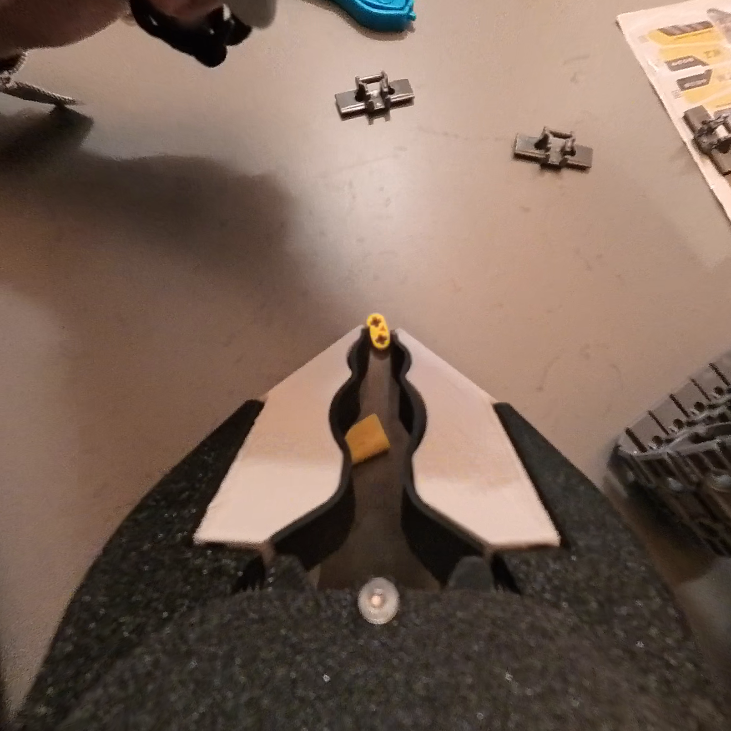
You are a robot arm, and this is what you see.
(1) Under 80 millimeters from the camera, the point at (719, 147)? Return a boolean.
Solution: False
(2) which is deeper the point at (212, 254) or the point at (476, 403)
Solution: point at (212, 254)
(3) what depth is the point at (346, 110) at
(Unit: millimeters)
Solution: 179
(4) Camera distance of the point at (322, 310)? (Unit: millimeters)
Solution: 160
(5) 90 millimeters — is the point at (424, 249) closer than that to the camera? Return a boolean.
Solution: False
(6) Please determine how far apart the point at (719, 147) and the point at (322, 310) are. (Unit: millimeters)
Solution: 209
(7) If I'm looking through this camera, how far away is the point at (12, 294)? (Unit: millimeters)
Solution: 164
